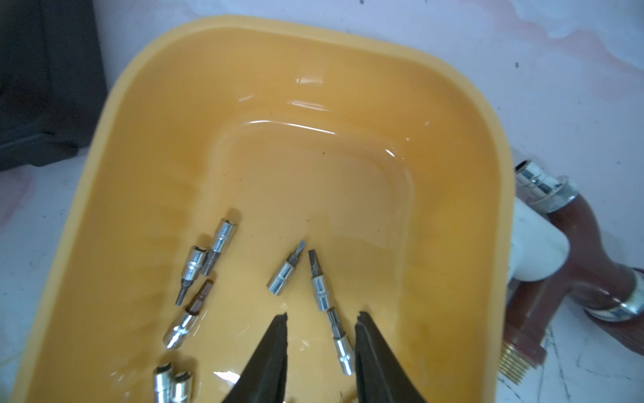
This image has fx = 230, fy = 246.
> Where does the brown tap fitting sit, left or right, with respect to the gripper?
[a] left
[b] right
b
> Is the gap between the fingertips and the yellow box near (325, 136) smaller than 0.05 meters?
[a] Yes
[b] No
b
